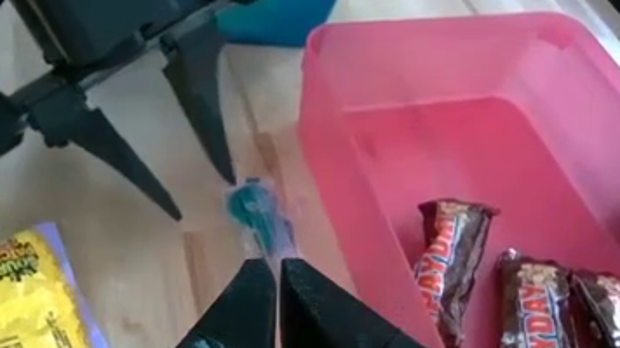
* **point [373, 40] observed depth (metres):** 0.344
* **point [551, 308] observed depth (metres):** 0.297
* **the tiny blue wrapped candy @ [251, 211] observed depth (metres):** 0.315
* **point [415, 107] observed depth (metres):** 0.399
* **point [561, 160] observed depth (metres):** 0.395
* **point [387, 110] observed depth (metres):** 0.391
